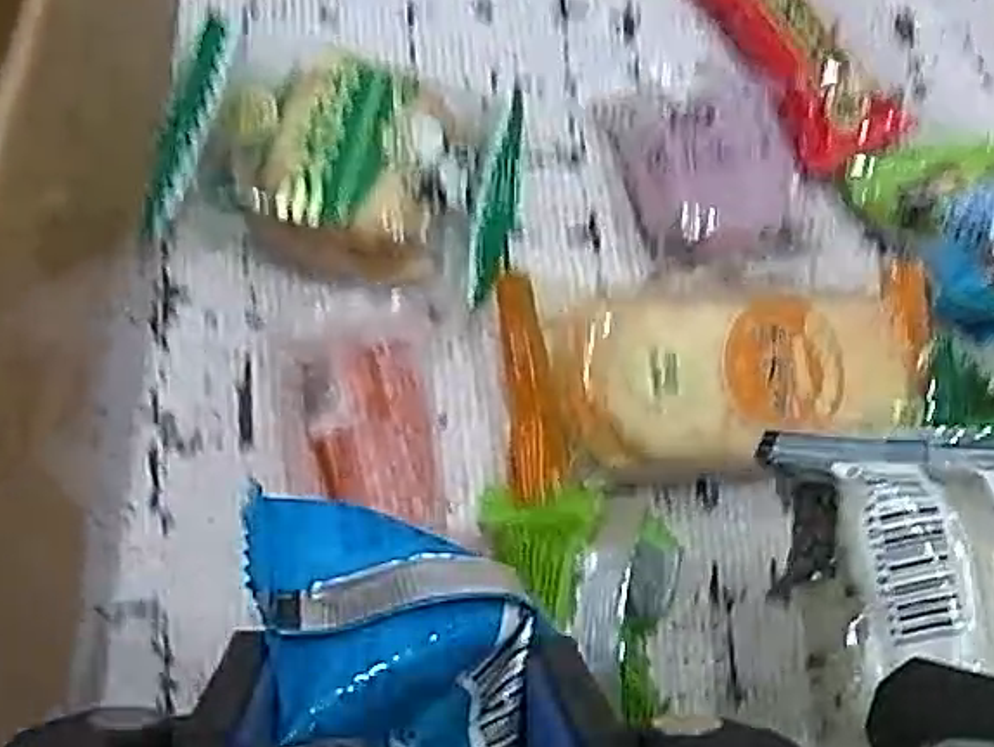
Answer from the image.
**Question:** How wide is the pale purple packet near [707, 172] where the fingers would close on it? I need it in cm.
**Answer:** Approximately 4.2 cm.

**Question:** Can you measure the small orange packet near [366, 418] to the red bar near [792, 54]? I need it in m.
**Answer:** About 0.152 m apart.

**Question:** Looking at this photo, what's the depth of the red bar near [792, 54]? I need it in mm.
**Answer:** Around 319 mm.

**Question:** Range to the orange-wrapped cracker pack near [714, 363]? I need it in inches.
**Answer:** Somewhere near 10.5 in.

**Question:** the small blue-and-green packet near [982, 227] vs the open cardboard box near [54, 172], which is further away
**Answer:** Looks like the small blue-and-green packet.

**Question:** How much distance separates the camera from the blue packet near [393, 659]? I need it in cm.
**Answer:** The depth is 13.7 cm.

